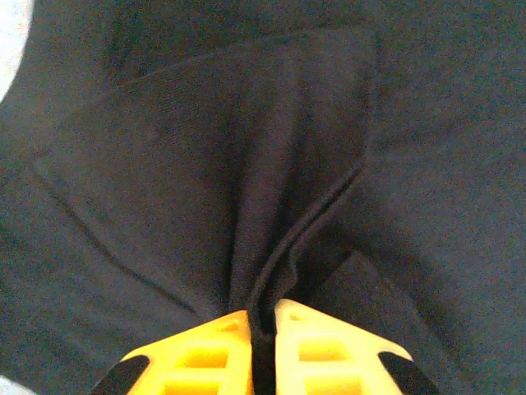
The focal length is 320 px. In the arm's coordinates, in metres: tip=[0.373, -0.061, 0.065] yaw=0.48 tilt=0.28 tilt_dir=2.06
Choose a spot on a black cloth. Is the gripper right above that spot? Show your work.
Black cloth: pixel (206, 164)
Going straight down, the gripper lands at: (263, 318)
Error right in the picture ≈ -0.023 m
Error up in the picture ≈ 0.042 m
Picture right, in the arm's axes = (cos(yaw), sin(yaw)) = (cos(0.48), sin(0.48)) = (0.887, 0.462)
Picture up, in the arm's axes = (-sin(yaw), cos(yaw)) = (-0.462, 0.887)
Move = error right · picture right + error up · picture up = -0.023 · (0.887, 0.462) + 0.042 · (-0.462, 0.887) = (-0.040, 0.027) m
Target = tip + move = (0.373, -0.061) + (-0.040, 0.027) = (0.333, -0.034) m
Length of the move = √((-0.040)² + 0.027²) = 0.048 m
Lined up (within 0.02 m)? 0.048 ≥ 0.02, so no
